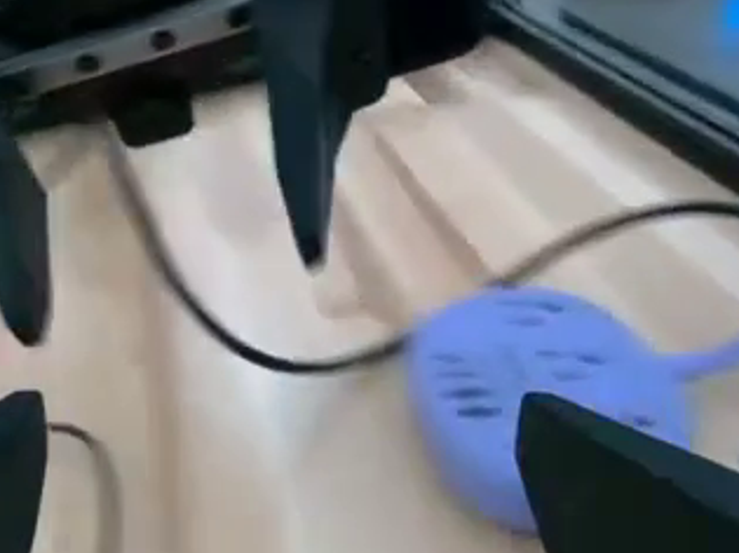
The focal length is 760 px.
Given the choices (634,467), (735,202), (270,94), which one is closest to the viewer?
(634,467)

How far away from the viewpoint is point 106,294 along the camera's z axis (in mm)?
410

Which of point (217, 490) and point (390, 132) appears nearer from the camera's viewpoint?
point (217, 490)

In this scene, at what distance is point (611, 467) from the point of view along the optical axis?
0.091 metres

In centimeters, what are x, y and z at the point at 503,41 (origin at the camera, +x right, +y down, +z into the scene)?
(10.4, -19.2, 65.6)

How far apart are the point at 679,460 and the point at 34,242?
5.03 inches

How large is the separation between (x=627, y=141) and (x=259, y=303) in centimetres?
26.1

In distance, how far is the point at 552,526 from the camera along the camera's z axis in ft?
0.335

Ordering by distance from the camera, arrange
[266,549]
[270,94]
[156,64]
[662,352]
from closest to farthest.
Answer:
[270,94] < [156,64] < [266,549] < [662,352]

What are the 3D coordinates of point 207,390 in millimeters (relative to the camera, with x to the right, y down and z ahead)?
(-76, 53, 344)

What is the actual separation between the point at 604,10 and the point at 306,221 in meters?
2.945

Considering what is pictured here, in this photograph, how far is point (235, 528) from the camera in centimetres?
28.3

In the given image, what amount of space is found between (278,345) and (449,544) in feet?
0.433

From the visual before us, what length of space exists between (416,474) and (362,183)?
0.232 meters

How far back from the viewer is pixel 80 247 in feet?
1.471

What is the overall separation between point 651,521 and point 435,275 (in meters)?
0.325

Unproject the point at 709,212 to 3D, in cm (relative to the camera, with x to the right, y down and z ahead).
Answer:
(17.3, -3.3, 44.0)

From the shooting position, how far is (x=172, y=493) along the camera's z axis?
29.7 centimetres

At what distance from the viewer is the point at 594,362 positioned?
0.311 meters

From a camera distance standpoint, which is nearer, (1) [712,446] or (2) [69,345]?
(1) [712,446]

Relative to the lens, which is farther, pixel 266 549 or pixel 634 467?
pixel 266 549

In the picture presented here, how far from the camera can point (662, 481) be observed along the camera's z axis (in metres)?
0.084

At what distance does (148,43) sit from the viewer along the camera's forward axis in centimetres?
19.5
